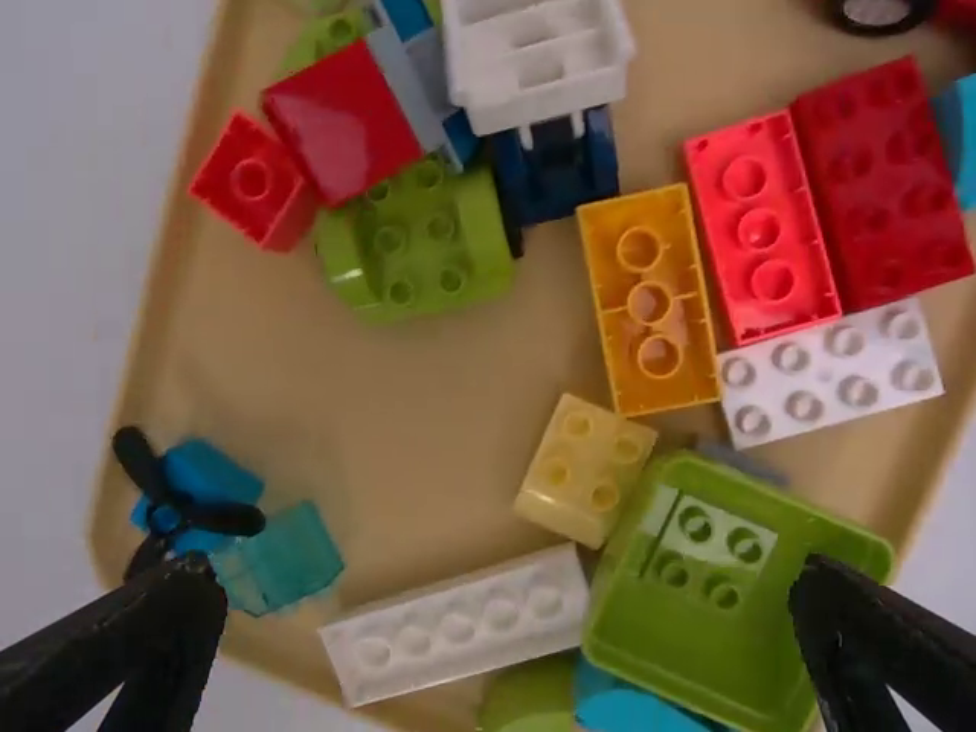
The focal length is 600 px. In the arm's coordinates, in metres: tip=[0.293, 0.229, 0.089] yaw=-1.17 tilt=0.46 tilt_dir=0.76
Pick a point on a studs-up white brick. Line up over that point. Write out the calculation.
Studs-up white brick: pixel (862, 365)
Going straight down, the gripper lands at: (554, 470)
Error right in the image ≈ 0.096 m
Error up in the image ≈ 0.033 m
Image right, in the arm's axes = (cos(yaw), sin(yaw)) = (cos(-1.17), sin(-1.17)) = (0.390, -0.921)
Image up, in the arm's axes = (-sin(yaw), cos(yaw)) = (0.921, 0.390)
Move = error right × image right + error up × image up = 0.096 × (0.390, -0.921) + 0.033 × (0.921, 0.390) = (0.068, -0.076) m
Goal = tip + move = (0.293, 0.229) + (0.068, -0.076) = (0.361, 0.153) m
Length of the move = √(0.068² + (-0.076)²) = 0.102 m
Lined up to begin with (within 0.02 m)? 0.102 ≥ 0.02, so no
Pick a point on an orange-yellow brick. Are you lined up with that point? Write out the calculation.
Orange-yellow brick: pixel (638, 237)
Going straight down, the gripper lands at: (554, 470)
Error right in the image ≈ 0.026 m
Error up in the image ≈ 0.072 m
Image right, in the arm's axes = (cos(yaw), sin(yaw)) = (cos(-1.17), sin(-1.17)) = (0.390, -0.921)
Image up, in the arm's axes = (-sin(yaw), cos(yaw)) = (0.921, 0.390)
Move = error right × image right + error up × image up = 0.026 × (0.390, -0.921) + 0.072 × (0.921, 0.390) = (0.076, 0.004) m
Goal = tip + move = (0.293, 0.229) + (0.076, 0.004) = (0.369, 0.233) m
Length of the move = √(0.076² + 0.004²) = 0.076 m
Lined up (within 0.02 m)? 0.076 ≥ 0.02, so no
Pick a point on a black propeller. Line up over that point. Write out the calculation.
Black propeller: pixel (232, 519)
Going straight down, the gripper lands at: (554, 470)
Error right in the image ≈ -0.108 m
Error up in the image ≈ -0.018 m
Image right, in the arm's axes = (cos(yaw), sin(yaw)) = (cos(-1.17), sin(-1.17)) = (0.390, -0.921)
Image up, in the arm's axes = (-sin(yaw), cos(yaw)) = (0.921, 0.390)
Move = error right × image right + error up × image up = -0.108 × (0.390, -0.921) + (-0.018) × (0.921, 0.390) = (-0.059, 0.092) m
Goal = tip + move = (0.293, 0.229) + (-0.059, 0.092) = (0.234, 0.321) m
Length of the move = √((-0.059)² + 0.092²) = 0.109 m
Lined up to begin with (within 0.02 m)? 0.109 ≥ 0.02, so no
